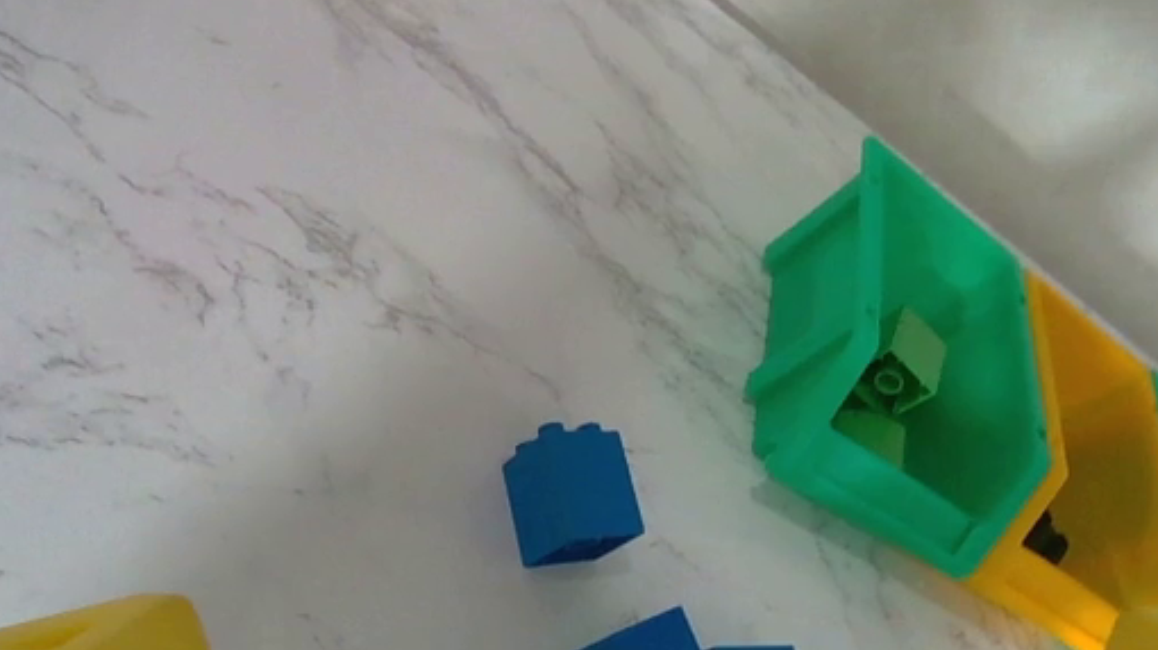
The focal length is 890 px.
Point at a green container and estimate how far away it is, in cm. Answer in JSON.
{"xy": [852, 271], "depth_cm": 39.1}
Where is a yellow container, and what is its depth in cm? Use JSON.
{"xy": [1109, 492], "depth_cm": 50.2}
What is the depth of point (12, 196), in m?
0.261
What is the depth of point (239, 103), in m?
0.325
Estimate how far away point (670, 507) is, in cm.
36.0
